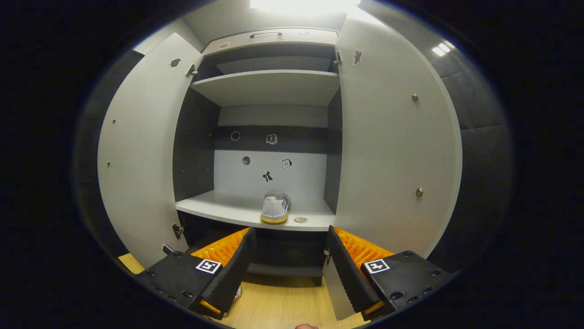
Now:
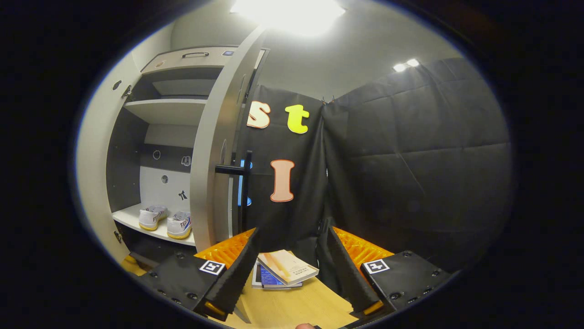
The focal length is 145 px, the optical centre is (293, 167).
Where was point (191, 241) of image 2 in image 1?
[292, 225]
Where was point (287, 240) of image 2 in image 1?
hidden
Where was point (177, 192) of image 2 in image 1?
[261, 173]
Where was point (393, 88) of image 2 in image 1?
[448, 69]
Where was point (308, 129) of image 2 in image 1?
hidden
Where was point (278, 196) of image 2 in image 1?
hidden
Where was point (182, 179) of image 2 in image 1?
[268, 159]
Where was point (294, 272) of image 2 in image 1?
hidden
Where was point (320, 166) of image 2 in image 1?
hidden
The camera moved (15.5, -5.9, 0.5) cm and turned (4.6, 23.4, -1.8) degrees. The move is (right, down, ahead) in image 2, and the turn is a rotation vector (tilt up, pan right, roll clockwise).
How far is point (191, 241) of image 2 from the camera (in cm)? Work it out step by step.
Same point in image 1: (292, 225)
Lens distortion: too large to triangulate
Depth ≈ 28.9 cm
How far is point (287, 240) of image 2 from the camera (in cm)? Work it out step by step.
Same point in image 1: hidden, so can't triangulate
Depth ≈ 93.2 cm
